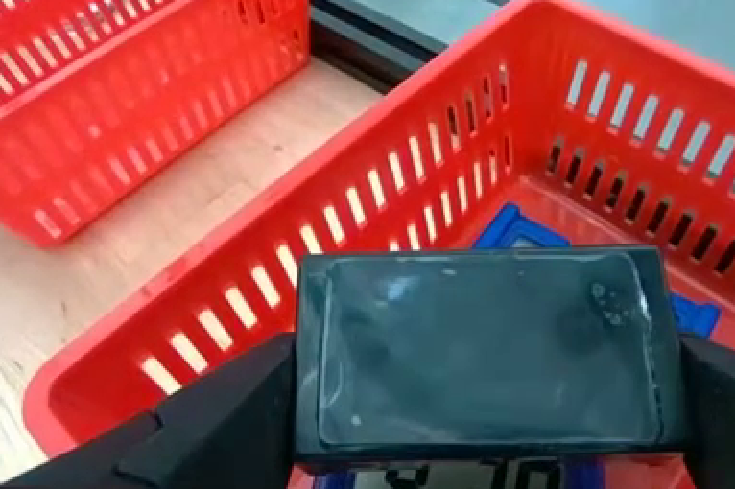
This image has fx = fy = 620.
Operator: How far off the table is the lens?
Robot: 0.153 m
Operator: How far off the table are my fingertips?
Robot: 0.054 m
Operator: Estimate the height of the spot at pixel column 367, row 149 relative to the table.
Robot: 0.052 m
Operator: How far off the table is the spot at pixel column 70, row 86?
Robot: 0.052 m
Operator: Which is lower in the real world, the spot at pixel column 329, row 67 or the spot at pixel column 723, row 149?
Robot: the spot at pixel column 329, row 67
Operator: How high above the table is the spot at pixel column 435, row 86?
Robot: 0.054 m
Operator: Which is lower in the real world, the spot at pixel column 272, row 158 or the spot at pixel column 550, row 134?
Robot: the spot at pixel column 272, row 158
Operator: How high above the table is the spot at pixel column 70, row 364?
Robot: 0.058 m
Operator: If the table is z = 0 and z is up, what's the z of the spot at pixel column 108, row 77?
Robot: 0.048 m
